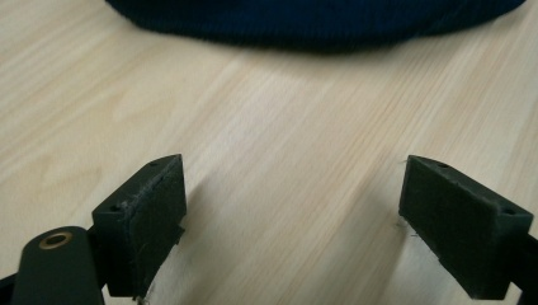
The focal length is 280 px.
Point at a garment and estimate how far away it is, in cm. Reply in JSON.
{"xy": [317, 22], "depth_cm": 13.3}
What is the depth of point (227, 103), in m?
0.124
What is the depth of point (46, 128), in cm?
11.8
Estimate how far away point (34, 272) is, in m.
0.050
